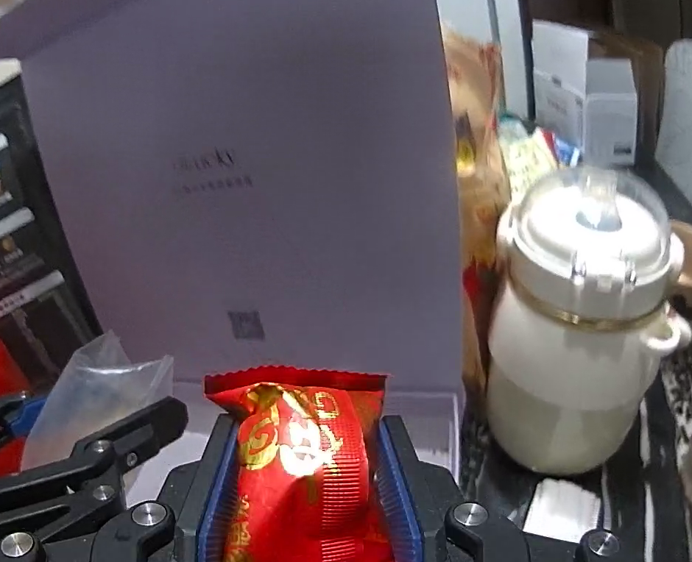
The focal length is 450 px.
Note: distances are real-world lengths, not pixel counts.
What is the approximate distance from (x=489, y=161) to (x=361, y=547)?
6.52 inches

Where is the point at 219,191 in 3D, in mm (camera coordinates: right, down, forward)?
(-58, -42, 204)

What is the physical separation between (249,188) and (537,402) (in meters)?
0.17

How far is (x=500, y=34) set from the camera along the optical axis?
2.323 ft

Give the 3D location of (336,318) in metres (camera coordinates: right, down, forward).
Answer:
(-0.005, 0.018, 0.225)

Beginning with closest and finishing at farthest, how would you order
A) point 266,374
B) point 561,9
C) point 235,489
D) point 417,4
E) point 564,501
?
point 235,489
point 266,374
point 417,4
point 564,501
point 561,9

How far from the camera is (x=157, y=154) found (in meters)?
0.20

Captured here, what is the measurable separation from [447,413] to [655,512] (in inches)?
5.90

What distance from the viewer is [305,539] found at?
8.3cm

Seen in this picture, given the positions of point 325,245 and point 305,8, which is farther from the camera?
point 325,245

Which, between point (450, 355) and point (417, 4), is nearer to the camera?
point (417, 4)

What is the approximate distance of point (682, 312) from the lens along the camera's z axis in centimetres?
25.4

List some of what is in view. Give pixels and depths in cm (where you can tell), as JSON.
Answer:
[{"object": "dark patterned table", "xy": [681, 549]}, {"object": "white jar", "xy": [584, 335], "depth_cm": 17.4}, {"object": "box", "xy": [448, 416]}]

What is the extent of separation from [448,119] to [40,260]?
0.854ft

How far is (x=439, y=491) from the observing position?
8.2 centimetres

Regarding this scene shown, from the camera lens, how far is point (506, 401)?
225 mm

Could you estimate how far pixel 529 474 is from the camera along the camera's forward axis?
238 mm

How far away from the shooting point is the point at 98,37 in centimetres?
17.4
